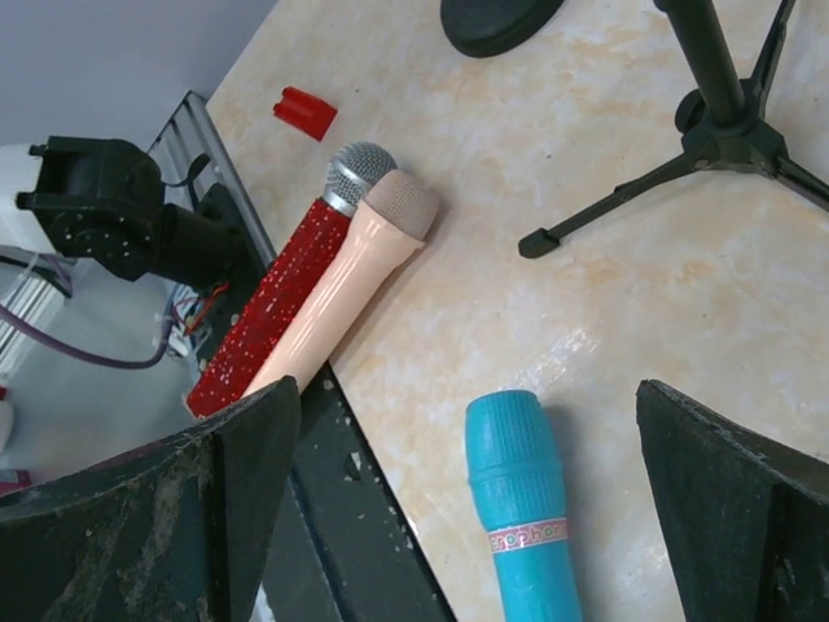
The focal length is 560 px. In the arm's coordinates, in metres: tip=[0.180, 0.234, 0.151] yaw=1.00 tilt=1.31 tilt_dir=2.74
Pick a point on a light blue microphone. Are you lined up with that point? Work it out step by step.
Light blue microphone: at (514, 465)
Where the gripper would land, going straight down: (640, 457)
Gap right in the picture ≈ -0.046 m
Gap up in the picture ≈ -0.004 m
Picture right, in the arm's axes = (cos(yaw), sin(yaw)) = (cos(1.00), sin(1.00)) = (0.540, 0.841)
Picture up, in the arm's axes = (-sin(yaw), cos(yaw)) = (-0.841, 0.540)
Move = gap right * picture right + gap up * picture up = -0.046 * (0.540, 0.841) + (-0.004) * (-0.841, 0.540) = (-0.021, -0.041) m
Target = tip + move = (0.180, 0.234) + (-0.021, -0.041) = (0.159, 0.193) m
Length of the move = sqrt((-0.021)^2 + (-0.041)^2) = 0.046 m
Lined up (within 0.02 m)? 0.046 >= 0.02, so no
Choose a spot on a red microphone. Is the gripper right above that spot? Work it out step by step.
Red microphone: at (362, 162)
Where the gripper would land, going straight down: (640, 457)
Gap right in the picture ≈ -0.152 m
Gap up in the picture ≈ 0.200 m
Picture right, in the arm's axes = (cos(yaw), sin(yaw)) = (cos(1.00), sin(1.00)) = (0.540, 0.841)
Picture up, in the arm's axes = (-sin(yaw), cos(yaw)) = (-0.841, 0.540)
Move = gap right * picture right + gap up * picture up = -0.152 * (0.540, 0.841) + 0.200 * (-0.841, 0.540) = (-0.250, -0.020) m
Target = tip + move = (0.180, 0.234) + (-0.250, -0.020) = (-0.070, 0.214) m
Length of the move = sqrt((-0.250)^2 + (-0.020)^2) = 0.251 m
Lined up (within 0.02 m)? 0.251 >= 0.02, so no
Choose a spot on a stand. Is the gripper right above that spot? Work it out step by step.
Stand: at (731, 143)
Where the gripper would land, going straight down: (640, 457)
Gap right in the picture ≈ 0.067 m
Gap up in the picture ≈ 0.120 m
Picture right, in the arm's axes = (cos(yaw), sin(yaw)) = (cos(1.00), sin(1.00)) = (0.540, 0.841)
Picture up, in the arm's axes = (-sin(yaw), cos(yaw)) = (-0.841, 0.540)
Move = gap right * picture right + gap up * picture up = 0.067 * (0.540, 0.841) + 0.120 * (-0.841, 0.540) = (-0.065, 0.121) m
Target = tip + move = (0.180, 0.234) + (-0.065, 0.121) = (0.115, 0.355) m
Length of the move = sqrt((-0.065)^2 + 0.121^2) = 0.137 m
Lined up (within 0.02 m)? 0.137 >= 0.02, so no
